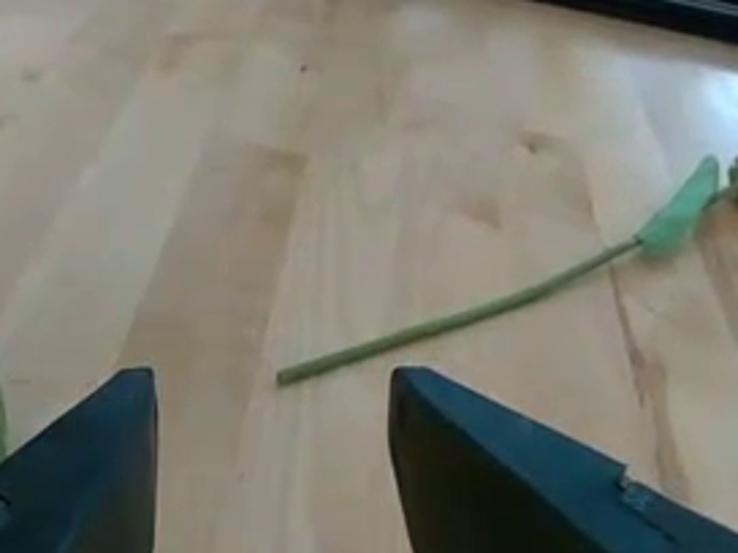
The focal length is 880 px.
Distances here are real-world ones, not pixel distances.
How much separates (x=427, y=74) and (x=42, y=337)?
1.049 feet

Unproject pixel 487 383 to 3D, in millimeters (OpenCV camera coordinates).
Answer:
(41, 39, 335)

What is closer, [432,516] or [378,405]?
[432,516]

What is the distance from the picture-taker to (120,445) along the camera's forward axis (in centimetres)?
8.0

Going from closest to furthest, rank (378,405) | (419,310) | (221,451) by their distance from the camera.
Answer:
(221,451) → (378,405) → (419,310)

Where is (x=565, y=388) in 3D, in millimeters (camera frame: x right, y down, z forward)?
(70, 42, 346)

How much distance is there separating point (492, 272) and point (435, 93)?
0.540ft

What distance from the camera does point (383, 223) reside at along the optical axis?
0.402 metres

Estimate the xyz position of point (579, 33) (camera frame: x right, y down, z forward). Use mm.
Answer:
(140, -168, 644)

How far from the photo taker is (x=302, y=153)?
434 millimetres

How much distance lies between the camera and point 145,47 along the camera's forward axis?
1.579ft

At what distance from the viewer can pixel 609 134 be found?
1.740 ft

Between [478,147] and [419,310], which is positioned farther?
[478,147]

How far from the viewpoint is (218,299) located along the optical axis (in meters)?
0.332

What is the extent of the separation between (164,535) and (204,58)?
0.315 m

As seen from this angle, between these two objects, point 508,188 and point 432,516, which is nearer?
point 432,516

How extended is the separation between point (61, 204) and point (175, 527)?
16.3 cm

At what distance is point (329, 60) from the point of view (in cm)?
52.2

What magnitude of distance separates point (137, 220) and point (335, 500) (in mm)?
151

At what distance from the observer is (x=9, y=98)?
407 mm

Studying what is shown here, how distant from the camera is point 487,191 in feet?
1.468

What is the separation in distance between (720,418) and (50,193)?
276mm

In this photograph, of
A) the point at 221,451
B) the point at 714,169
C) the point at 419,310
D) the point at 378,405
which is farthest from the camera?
the point at 714,169
